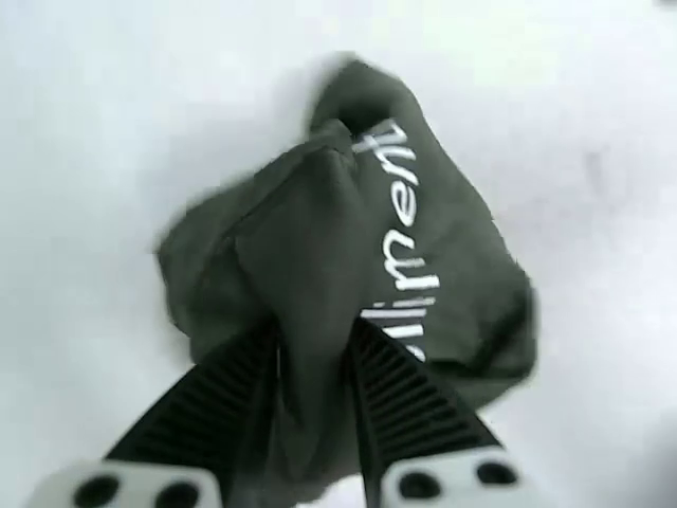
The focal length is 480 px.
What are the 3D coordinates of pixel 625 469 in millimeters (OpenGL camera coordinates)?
(163, -123, -271)

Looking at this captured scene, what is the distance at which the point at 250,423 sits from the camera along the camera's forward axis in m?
0.090

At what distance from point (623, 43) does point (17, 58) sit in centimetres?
34.5

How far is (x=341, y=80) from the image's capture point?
0.857ft

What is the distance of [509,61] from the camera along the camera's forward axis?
0.837ft

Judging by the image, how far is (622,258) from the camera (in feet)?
0.853

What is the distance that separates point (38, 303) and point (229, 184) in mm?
148

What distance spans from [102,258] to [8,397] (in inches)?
4.67

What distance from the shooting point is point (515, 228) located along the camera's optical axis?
0.869 feet

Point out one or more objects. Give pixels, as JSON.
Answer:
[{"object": "bunched dark shirt", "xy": [349, 233]}, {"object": "crumpled dark shirt", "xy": [349, 254]}]

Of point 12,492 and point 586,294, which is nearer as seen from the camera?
point 586,294

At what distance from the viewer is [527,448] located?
0.277m

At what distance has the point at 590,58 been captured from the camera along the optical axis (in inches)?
9.86

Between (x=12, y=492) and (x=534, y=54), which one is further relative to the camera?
(x=12, y=492)

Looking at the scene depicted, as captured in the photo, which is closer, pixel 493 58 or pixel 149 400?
pixel 493 58

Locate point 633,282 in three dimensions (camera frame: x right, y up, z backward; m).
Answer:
(0.160, -0.016, -0.261)

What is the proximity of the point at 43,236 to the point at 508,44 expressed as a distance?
11.61 inches

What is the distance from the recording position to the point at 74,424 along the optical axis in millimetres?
312
